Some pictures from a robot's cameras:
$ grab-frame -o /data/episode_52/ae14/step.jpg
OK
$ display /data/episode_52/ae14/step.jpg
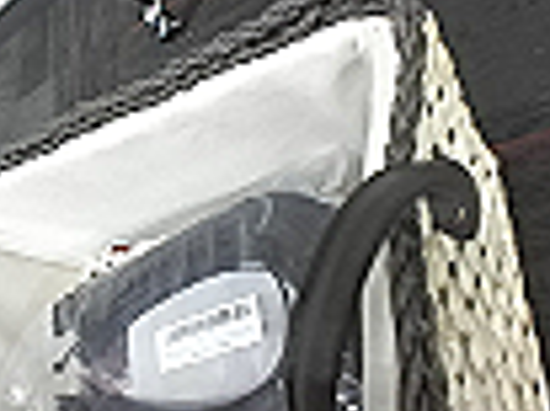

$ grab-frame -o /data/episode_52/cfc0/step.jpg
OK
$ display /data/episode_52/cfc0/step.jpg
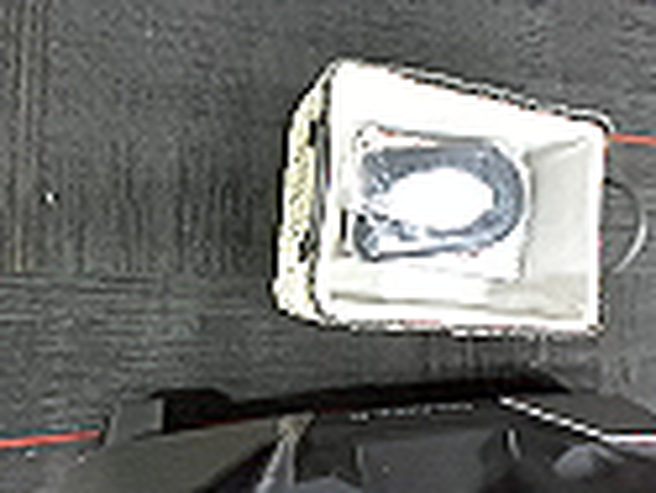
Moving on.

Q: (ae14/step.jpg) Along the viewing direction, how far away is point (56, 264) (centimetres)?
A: 35.5
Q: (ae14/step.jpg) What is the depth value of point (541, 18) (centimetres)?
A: 67.7
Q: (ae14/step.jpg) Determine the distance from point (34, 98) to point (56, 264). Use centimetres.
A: 133.8
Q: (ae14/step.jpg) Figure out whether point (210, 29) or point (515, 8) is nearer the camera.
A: point (515, 8)
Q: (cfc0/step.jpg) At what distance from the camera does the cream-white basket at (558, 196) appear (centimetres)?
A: 65.1
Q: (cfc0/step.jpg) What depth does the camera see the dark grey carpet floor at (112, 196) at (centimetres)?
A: 59.9
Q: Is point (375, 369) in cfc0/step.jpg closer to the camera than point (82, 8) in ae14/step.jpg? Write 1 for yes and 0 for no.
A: 1
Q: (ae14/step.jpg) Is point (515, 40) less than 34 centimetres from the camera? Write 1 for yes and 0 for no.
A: 0
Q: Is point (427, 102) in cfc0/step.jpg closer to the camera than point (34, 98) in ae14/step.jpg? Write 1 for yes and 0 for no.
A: 1
